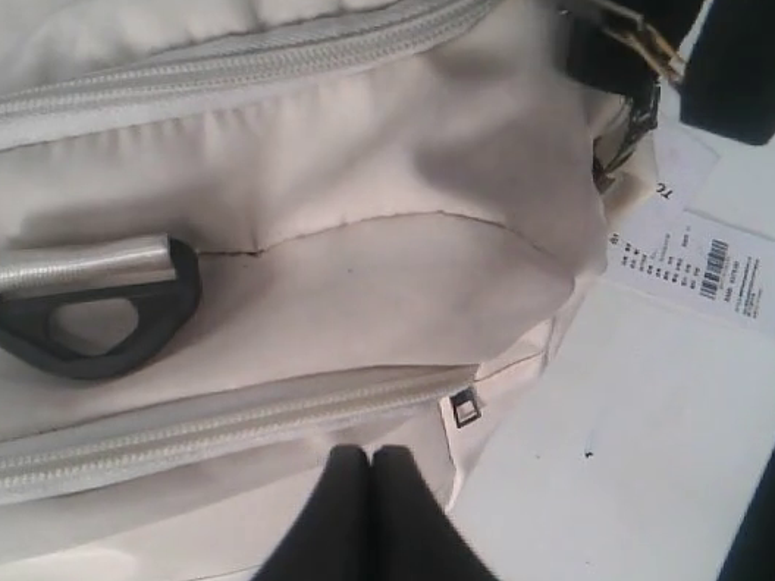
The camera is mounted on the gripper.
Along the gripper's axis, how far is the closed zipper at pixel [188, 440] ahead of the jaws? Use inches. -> 2.0 inches.
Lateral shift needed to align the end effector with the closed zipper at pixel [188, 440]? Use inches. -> Left: 1.7 inches.
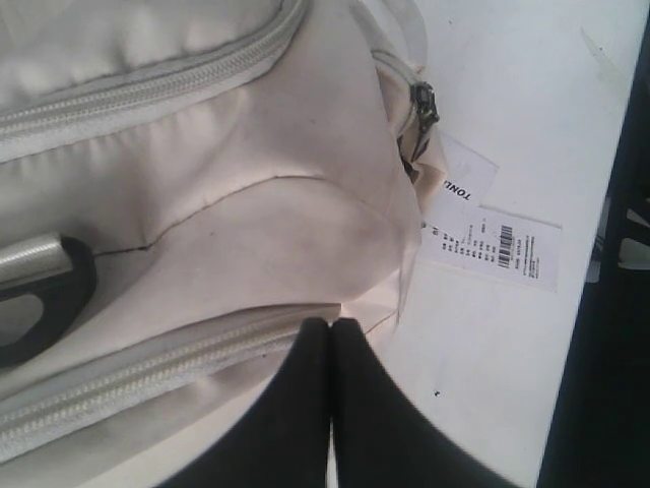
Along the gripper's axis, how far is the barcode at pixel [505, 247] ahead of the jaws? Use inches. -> 8.8 inches.
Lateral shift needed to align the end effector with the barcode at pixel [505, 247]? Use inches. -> Right: 4.9 inches.
